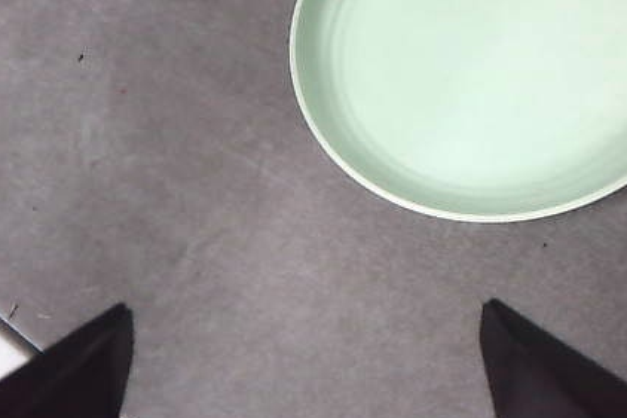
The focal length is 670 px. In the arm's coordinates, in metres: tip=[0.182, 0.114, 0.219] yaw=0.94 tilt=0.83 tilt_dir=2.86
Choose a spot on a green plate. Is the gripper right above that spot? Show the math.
Green plate: pixel (510, 30)
Where the gripper would land: (462, 397)
Gap right in the image: about 0.039 m
Gap up in the image: about 0.174 m
Image right, in the arm's axes = (cos(yaw), sin(yaw)) = (cos(0.94), sin(0.94)) = (0.590, 0.808)
Image up, in the arm's axes = (-sin(yaw), cos(yaw)) = (-0.808, 0.590)
Move = gap right * image right + gap up * image up = 0.039 * (0.590, 0.808) + 0.174 * (-0.808, 0.590) = (-0.118, 0.134) m
Target = tip + move = (0.182, 0.114) + (-0.118, 0.134) = (0.064, 0.248) m
Length of the move = sqrt((-0.118)^2 + 0.134^2) = 0.179 m
Lined up (within 0.02 m)? 0.179 >= 0.02, so no
